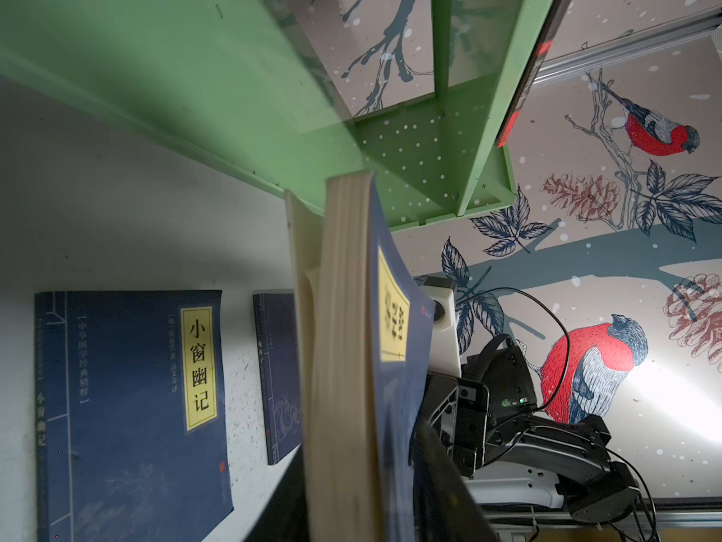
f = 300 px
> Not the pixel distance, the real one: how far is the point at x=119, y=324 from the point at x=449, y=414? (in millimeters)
252 millimeters
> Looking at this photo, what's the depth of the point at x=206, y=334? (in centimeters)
27.7 centimeters
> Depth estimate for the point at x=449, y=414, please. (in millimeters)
252 millimeters
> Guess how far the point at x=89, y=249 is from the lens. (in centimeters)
21.1 centimeters
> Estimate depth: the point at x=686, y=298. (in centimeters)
66.4 centimeters
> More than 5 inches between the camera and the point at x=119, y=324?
yep
